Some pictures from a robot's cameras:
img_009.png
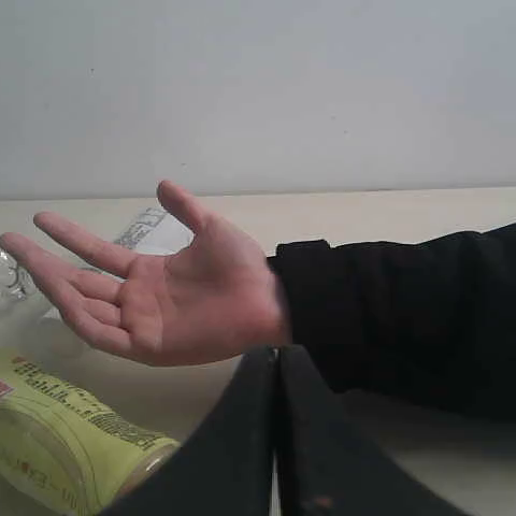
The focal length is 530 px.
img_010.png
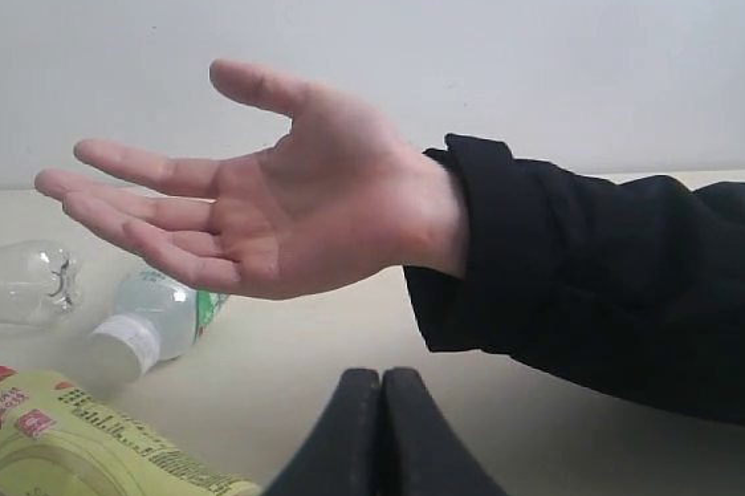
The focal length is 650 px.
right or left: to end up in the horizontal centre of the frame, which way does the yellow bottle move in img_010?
Right.
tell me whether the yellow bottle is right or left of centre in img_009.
Left.
